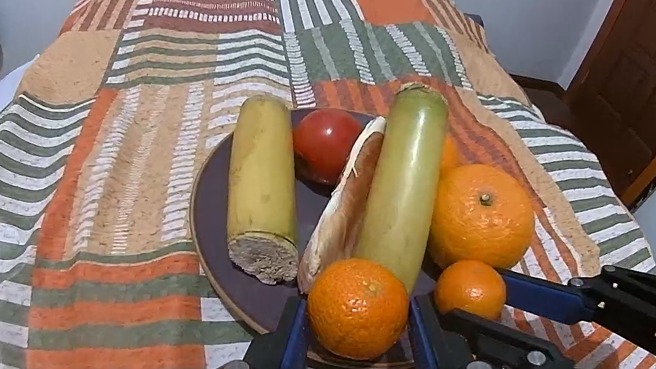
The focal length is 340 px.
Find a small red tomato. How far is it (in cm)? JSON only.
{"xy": [324, 137], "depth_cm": 19.1}
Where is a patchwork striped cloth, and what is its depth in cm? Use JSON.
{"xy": [77, 184], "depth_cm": 16.5}
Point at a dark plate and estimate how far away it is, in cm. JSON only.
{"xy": [257, 303], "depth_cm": 14.4}
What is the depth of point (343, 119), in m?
0.20
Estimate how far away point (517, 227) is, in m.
0.17
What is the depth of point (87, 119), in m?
0.20
